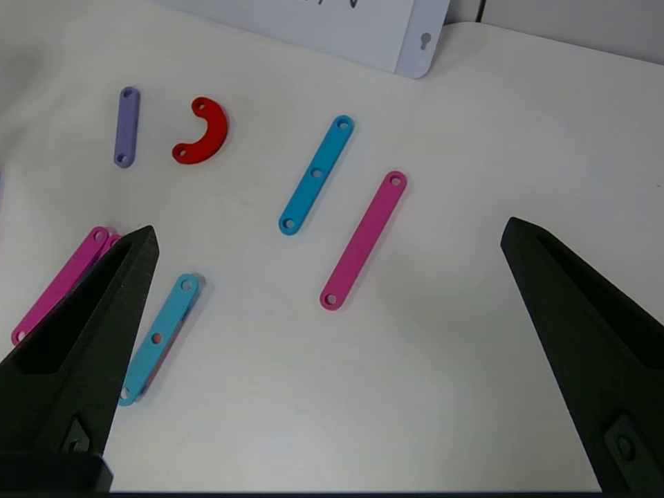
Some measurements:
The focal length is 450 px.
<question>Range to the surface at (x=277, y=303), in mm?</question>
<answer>370 mm</answer>
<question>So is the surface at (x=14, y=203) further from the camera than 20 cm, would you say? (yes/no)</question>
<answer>Yes</answer>
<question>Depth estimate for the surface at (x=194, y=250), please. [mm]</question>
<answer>393 mm</answer>
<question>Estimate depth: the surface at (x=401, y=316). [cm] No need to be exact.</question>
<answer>36 cm</answer>
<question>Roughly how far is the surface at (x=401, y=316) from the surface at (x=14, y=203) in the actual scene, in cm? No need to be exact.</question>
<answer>40 cm</answer>
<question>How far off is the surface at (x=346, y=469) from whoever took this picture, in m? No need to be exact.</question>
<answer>0.33 m</answer>
